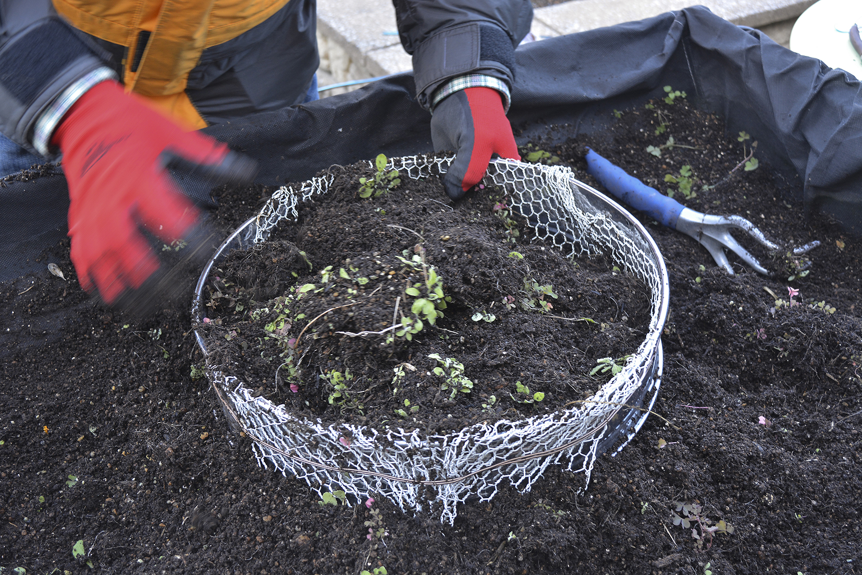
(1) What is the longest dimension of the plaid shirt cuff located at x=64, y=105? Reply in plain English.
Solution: The estimated length of the plaid shirt cuff located at x=64, y=105 is 9.8 centimeters.
